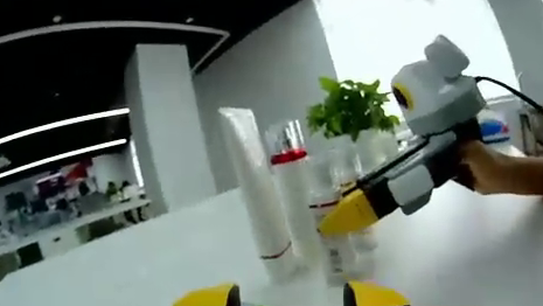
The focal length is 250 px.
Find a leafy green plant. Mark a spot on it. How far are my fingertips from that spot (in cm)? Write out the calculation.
Where the fingertips would meet: at (281, 267), depth ≈ 12.4 cm
Leafy green plant: at (352, 110), depth ≈ 90.2 cm
Ahead = object depth - fingertip depth = 90.2 - 12.4 = 77.8 cm
Right of the fingertips ≈ 25.4 cm
Down from the fingertips ≈ -28.4 cm
Straight-line distance = √(ahead² + right² + down²) = √(77.8² + 25.4² + (-28.4)²) = 86.6 cm
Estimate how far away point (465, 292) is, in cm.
13.9
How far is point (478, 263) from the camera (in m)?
0.164
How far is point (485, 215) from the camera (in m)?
0.239
